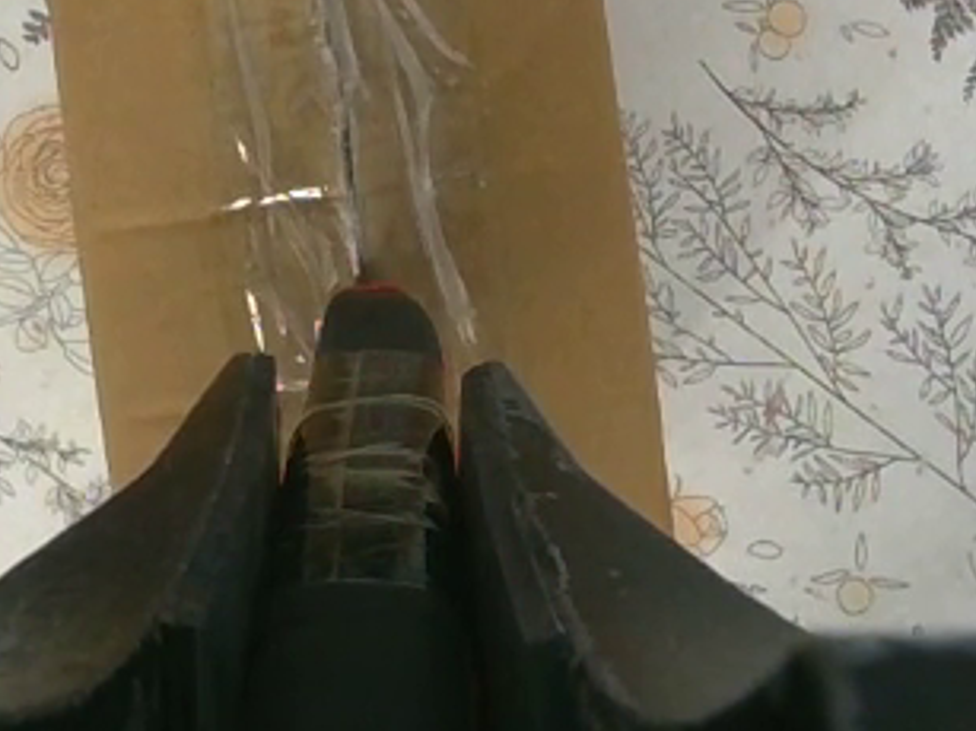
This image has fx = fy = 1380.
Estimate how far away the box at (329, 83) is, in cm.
23.8
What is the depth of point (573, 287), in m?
0.23
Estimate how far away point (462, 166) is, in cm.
23.2
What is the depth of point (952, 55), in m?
0.36
